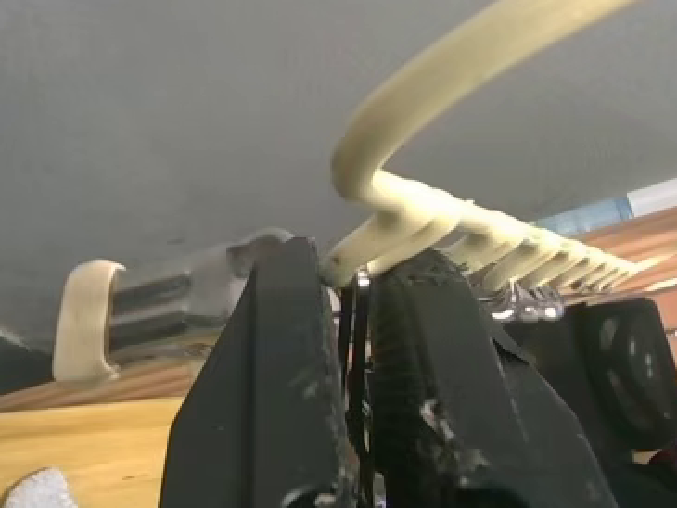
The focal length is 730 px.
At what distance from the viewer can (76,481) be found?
1.216ft

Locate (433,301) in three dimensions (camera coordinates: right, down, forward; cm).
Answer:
(1.0, 0.5, 7.6)

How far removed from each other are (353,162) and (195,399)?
0.093 ft

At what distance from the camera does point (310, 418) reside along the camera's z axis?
0.063 metres

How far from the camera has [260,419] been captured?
0.063 m

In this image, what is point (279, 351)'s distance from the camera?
7.0cm

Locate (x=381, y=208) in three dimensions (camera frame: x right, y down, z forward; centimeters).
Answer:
(0.5, -0.5, 8.0)

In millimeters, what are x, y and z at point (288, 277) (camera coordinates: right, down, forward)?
(-6, 2, 81)

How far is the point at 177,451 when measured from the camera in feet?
0.207

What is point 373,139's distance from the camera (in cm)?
7.2

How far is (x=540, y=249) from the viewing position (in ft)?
0.360

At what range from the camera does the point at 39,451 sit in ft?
1.158

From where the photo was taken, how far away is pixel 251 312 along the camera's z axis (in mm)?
76
